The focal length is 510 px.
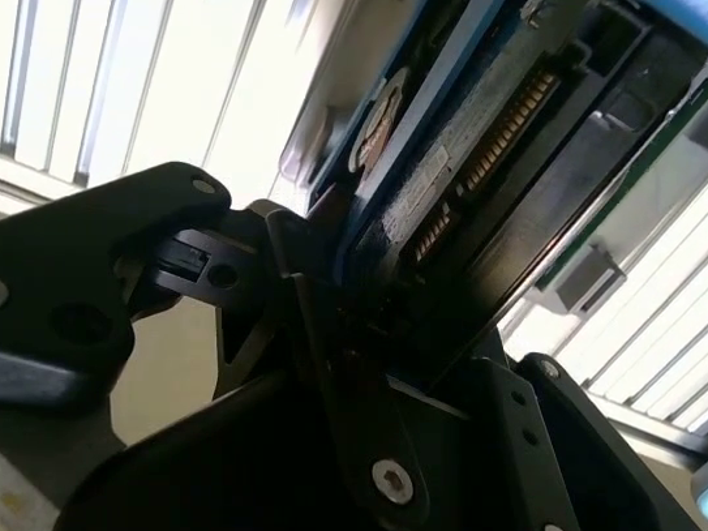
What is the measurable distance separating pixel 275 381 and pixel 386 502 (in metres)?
0.027

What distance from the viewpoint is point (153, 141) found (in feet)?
0.916

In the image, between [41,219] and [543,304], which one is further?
[543,304]

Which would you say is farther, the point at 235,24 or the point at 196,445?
the point at 235,24

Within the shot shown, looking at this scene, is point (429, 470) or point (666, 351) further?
point (666, 351)

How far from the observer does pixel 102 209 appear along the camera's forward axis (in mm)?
85

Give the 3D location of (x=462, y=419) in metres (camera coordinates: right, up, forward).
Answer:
(0.019, -0.027, 0.092)

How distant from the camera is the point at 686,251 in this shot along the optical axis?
0.311 m

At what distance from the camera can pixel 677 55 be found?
0.077m

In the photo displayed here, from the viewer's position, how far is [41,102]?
0.883ft

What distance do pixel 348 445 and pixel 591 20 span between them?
75mm

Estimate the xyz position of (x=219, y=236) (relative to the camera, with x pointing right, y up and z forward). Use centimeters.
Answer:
(-2.6, 0.6, 10.1)

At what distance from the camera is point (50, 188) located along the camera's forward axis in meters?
0.295

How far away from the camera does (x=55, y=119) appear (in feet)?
0.897

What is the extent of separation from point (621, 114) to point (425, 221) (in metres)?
0.039

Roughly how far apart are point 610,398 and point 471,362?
1.067ft

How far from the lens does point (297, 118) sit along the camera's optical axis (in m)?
0.271

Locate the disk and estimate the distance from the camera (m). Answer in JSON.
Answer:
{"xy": [462, 165], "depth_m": 0.098}
